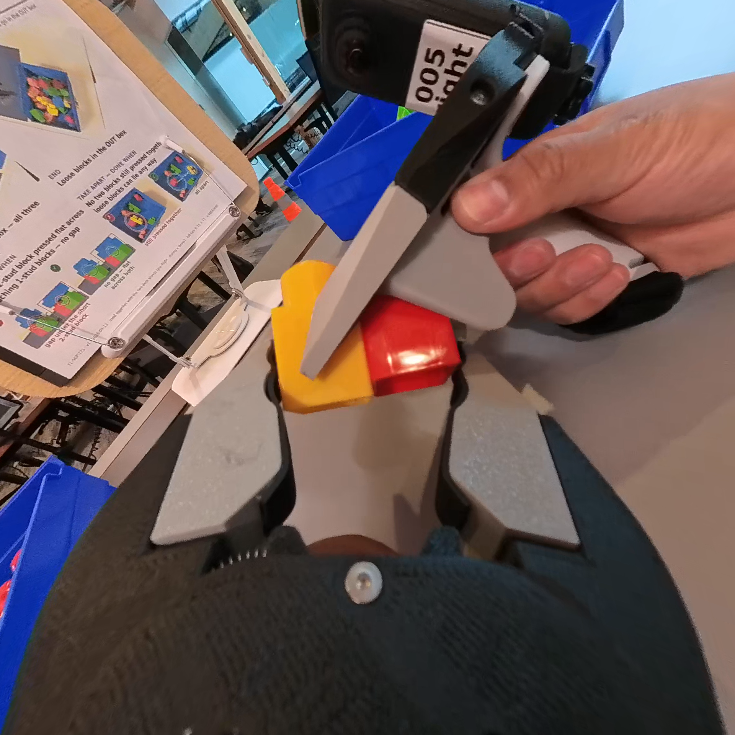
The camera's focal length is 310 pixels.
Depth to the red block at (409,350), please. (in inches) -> I'd say 4.2 inches.
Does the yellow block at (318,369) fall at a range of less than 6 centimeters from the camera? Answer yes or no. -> No.
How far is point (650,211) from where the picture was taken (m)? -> It's 0.111 meters away.
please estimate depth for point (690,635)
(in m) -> Roughly 0.047 meters from the viewpoint.
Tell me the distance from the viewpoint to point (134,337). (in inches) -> Close to 12.3 inches.
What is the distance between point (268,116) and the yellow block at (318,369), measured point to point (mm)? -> Somewhere around 5279 millimeters.
